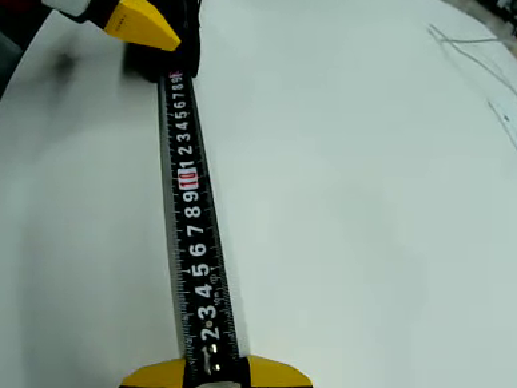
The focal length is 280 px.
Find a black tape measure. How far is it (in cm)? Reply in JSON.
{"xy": [201, 285], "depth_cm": 12.1}
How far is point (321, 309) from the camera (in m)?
0.127
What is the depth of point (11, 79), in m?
0.211
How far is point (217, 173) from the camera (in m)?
0.156
